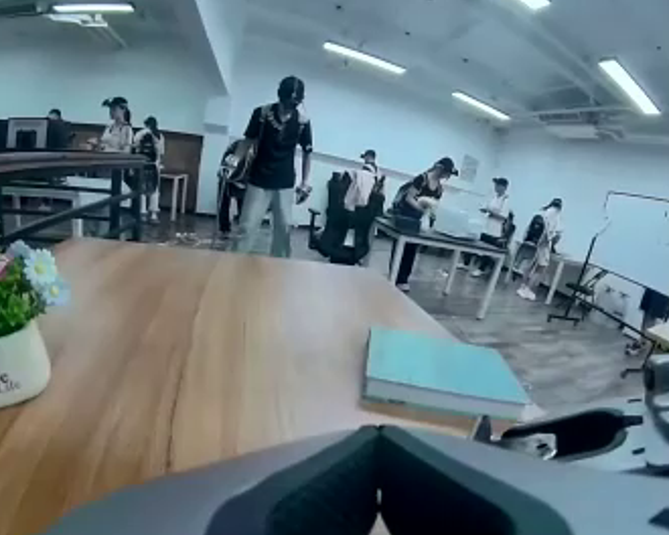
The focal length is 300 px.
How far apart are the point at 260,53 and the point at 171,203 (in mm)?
2967

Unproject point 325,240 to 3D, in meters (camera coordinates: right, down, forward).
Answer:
(-0.084, -0.246, 2.734)

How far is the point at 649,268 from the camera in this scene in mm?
2010

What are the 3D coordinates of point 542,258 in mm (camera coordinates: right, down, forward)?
(2808, -137, 3579)

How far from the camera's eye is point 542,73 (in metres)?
3.472

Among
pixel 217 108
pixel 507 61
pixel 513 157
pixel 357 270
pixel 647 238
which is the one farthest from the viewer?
pixel 513 157

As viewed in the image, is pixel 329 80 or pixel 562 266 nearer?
pixel 562 266

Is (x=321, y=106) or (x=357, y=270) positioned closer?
(x=357, y=270)

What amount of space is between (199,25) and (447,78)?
4126 mm

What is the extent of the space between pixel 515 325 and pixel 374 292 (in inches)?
107.17

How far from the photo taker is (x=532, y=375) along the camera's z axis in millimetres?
1896

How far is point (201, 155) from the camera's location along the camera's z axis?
4958 millimetres

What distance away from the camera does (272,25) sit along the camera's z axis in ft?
13.584

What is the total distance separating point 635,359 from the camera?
2.308 meters

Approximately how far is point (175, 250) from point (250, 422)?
27.94 inches

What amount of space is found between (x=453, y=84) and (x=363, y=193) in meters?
3.911

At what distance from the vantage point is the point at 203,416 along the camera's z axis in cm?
31.4

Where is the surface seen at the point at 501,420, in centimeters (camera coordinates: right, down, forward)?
(23.9, 22.4, 37.3)

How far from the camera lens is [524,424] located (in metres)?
0.193

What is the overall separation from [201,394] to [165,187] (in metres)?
5.477

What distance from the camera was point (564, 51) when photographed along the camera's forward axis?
104.30 inches

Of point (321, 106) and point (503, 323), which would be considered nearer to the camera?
point (503, 323)

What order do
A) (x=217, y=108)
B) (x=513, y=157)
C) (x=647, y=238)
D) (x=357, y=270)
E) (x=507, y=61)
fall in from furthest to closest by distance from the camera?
(x=513, y=157) → (x=217, y=108) → (x=507, y=61) → (x=647, y=238) → (x=357, y=270)
